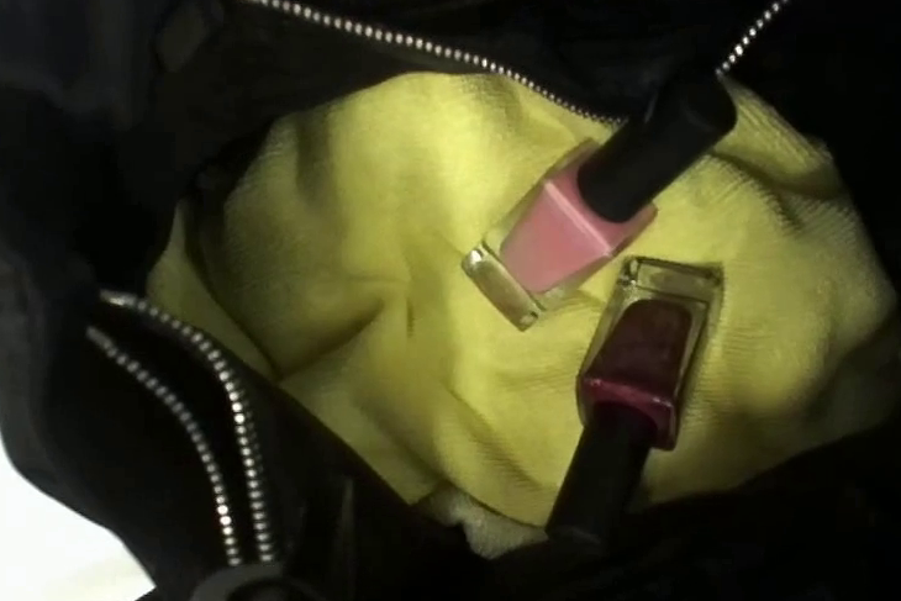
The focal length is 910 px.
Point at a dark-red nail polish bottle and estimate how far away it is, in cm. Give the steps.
Position in the image: (643, 356)
Endpoints: (576, 383), (678, 415)
Apparent span = √((678 − 576)² + (415 − 383)²) = 107 px
Physical span ≈ 2.6 cm
Depth = focal length × physical span ÷ apparent span = 910 × 2.6 ÷ 107 = 22.1 cm
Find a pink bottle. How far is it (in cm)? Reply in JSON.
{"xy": [569, 231], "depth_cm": 22.7}
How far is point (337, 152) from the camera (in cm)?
25.6
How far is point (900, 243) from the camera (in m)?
0.229
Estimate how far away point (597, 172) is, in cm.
21.8
